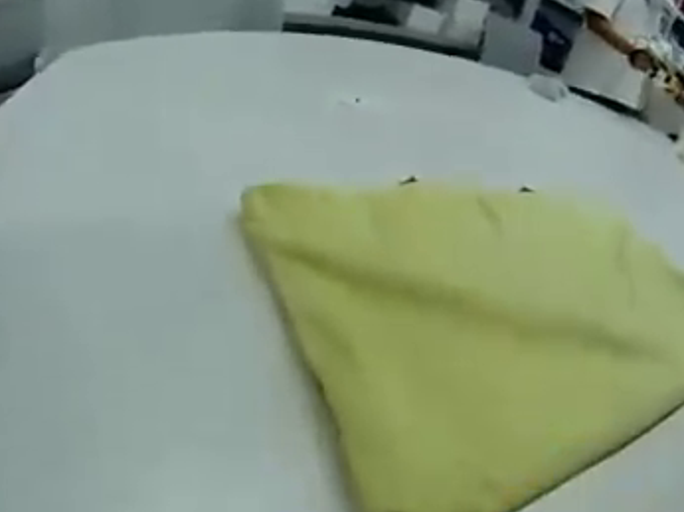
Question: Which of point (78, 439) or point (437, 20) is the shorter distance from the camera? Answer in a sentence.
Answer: Point (78, 439) is nearer.

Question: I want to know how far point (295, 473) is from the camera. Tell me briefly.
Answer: 13.0 cm or so.

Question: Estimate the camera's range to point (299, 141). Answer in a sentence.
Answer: Point (299, 141) sits about 35.3 cm away.

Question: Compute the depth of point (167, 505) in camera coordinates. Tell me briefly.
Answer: About 11.3 cm.

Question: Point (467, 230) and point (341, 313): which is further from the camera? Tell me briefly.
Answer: Point (467, 230).

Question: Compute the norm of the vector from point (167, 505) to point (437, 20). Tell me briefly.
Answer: 262.4 cm or so.

